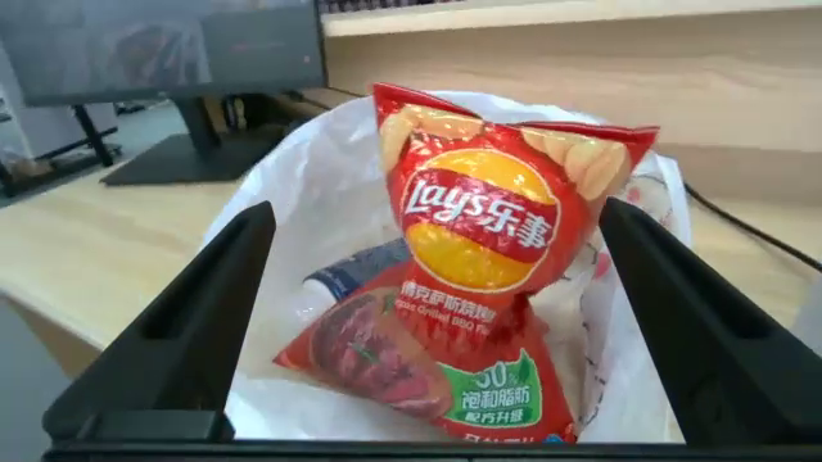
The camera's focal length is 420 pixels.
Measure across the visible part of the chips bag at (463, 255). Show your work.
Real size ≈ 14.1 cm
Endpoints: (420, 416), (498, 125)
Size in the image = sqrt((498 - 420)^2 + (416 - 125)^2) = 301 px
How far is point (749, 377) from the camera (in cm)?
6.7
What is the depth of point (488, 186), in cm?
18.7
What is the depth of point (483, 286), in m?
0.170
